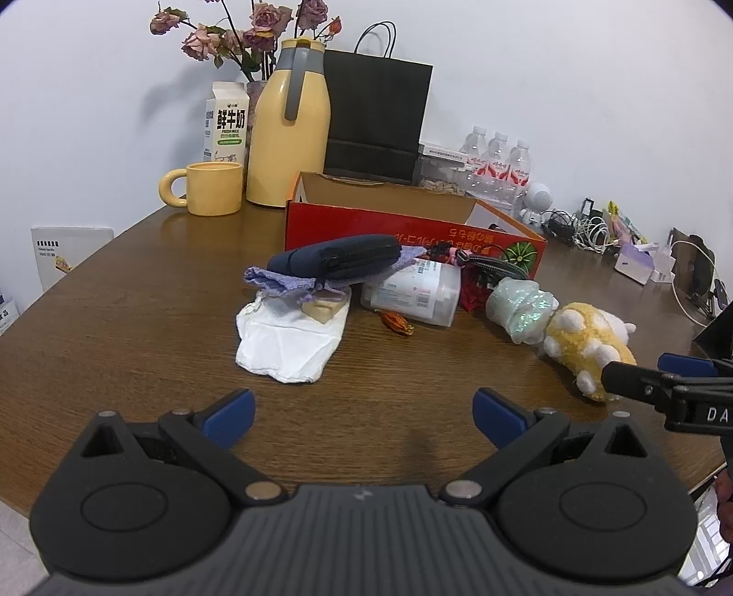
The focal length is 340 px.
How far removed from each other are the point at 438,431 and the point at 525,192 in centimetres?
79.0

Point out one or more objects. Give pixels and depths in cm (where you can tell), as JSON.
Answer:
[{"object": "yellow mug", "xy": [213, 188], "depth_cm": 46.9}, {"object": "clear plastic container", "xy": [412, 294]}, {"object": "red cardboard box", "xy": [412, 232], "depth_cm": 37.1}, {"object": "white cloth", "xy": [289, 337], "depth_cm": 23.9}, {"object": "yellow-and-white plush toy", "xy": [589, 349], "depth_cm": 23.6}, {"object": "black paper bag", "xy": [374, 117], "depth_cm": 63.3}]

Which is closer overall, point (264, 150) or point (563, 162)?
point (264, 150)

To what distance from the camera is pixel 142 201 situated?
0.769 m

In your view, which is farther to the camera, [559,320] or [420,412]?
[559,320]

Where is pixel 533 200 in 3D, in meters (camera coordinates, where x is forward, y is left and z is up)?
(0.784, -0.440, 0.276)

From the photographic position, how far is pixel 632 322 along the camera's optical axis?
412 millimetres

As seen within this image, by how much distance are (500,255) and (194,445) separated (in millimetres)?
400

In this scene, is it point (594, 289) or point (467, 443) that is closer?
point (467, 443)

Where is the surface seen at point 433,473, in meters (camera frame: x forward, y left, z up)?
(0.171, -0.038, -0.092)

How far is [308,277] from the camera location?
23.8cm

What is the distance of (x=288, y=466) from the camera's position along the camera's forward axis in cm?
16.2

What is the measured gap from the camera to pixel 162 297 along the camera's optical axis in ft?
0.905

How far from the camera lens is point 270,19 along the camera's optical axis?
0.431 meters

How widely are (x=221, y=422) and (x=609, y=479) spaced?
0.381 feet

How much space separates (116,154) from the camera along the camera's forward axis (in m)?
0.693

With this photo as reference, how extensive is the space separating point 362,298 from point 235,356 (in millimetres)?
125

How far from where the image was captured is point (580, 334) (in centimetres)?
24.8
